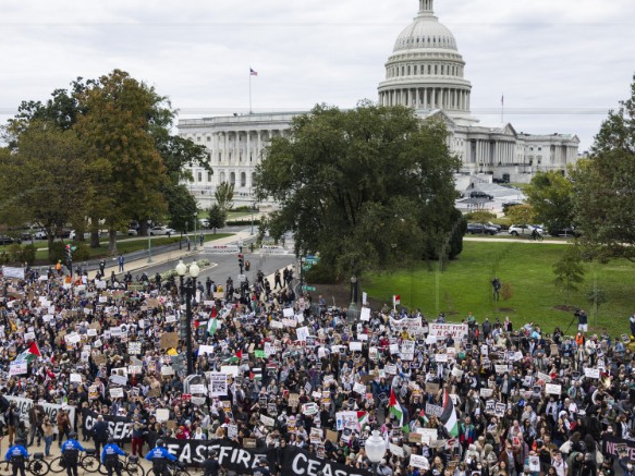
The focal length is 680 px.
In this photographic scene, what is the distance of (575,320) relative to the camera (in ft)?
113

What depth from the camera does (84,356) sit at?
24.7m

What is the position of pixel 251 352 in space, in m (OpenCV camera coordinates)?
(-2.52, 4.34, 25.67)

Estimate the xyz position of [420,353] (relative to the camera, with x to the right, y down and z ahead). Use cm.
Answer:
(383, 427, 2519)

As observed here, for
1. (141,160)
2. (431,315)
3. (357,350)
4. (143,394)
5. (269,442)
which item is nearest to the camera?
(269,442)

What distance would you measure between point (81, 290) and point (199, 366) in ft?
52.2

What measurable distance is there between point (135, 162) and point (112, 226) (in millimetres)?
5563

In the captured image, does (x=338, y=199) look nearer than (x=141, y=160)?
Yes

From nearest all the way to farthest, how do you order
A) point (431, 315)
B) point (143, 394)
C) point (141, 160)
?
1. point (143, 394)
2. point (431, 315)
3. point (141, 160)

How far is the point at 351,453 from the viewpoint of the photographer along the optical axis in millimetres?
17109

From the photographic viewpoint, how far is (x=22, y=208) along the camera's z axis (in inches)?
2021

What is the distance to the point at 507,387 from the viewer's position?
852 inches

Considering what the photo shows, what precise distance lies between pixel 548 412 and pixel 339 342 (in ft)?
29.4

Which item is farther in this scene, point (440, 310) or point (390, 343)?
point (440, 310)

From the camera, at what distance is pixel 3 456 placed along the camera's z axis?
18983 mm

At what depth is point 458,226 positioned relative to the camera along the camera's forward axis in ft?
180

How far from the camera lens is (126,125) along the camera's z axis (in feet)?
185

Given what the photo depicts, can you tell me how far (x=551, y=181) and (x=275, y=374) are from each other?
51.2m

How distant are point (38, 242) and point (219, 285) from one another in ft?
128

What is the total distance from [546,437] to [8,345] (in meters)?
20.2

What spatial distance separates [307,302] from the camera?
3534 centimetres

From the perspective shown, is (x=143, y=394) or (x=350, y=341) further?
(x=350, y=341)

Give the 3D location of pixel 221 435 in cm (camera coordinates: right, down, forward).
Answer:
(-249, 513, 1755)
